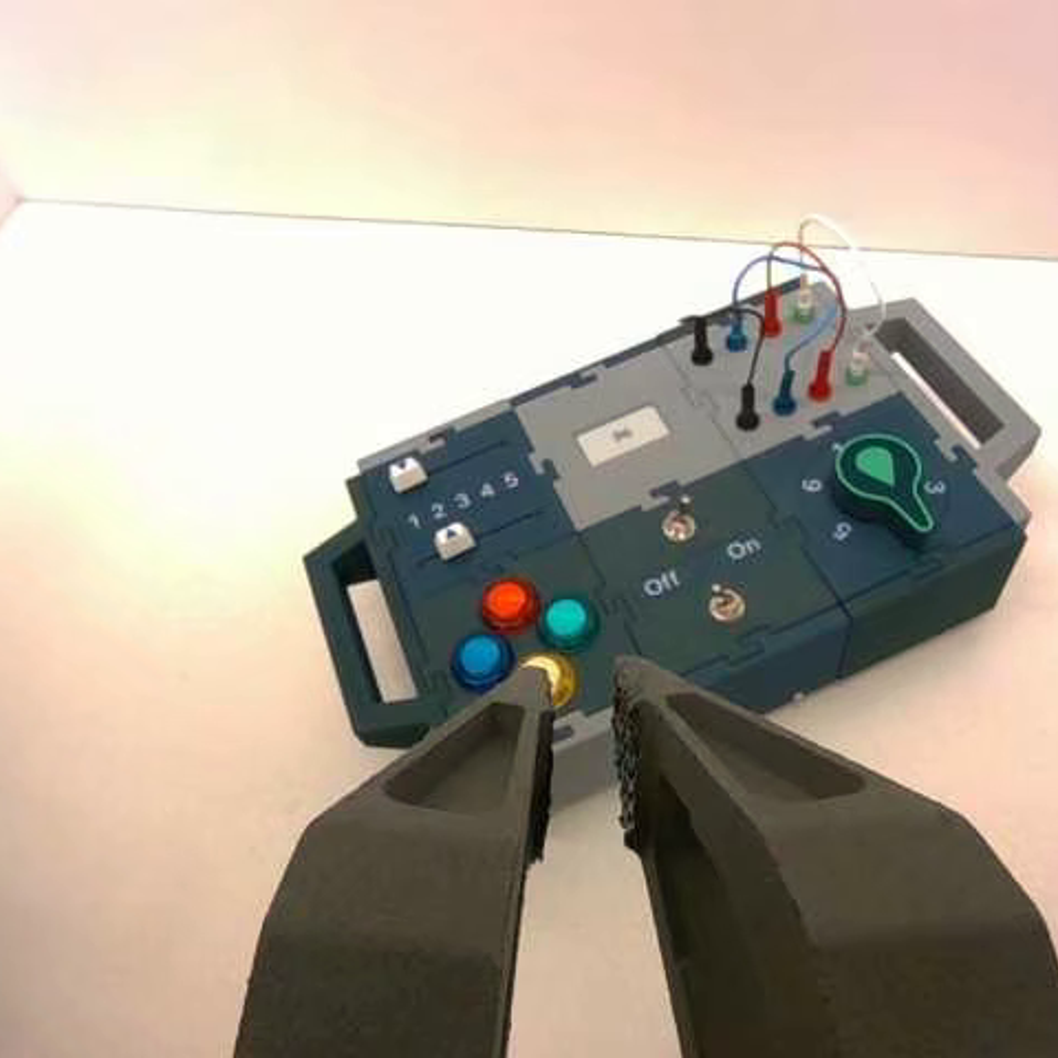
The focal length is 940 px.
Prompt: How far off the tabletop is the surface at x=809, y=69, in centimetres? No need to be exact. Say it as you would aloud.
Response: fourteen centimetres

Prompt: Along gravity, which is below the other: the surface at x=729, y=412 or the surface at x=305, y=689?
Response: the surface at x=305, y=689

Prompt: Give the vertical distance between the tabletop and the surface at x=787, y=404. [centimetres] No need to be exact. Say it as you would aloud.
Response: nine centimetres

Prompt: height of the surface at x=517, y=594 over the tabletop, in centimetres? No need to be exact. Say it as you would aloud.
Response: nine centimetres

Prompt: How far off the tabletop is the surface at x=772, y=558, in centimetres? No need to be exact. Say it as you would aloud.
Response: nine centimetres

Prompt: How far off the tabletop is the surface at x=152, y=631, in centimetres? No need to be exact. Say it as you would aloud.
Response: zero centimetres

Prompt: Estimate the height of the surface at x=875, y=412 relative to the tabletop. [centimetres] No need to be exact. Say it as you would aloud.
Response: eight centimetres

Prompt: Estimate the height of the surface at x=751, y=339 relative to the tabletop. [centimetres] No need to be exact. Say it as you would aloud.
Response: eight centimetres

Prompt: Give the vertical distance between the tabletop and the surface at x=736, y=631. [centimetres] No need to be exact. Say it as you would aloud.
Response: nine centimetres

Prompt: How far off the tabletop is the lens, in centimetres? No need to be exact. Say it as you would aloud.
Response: fifty-one centimetres

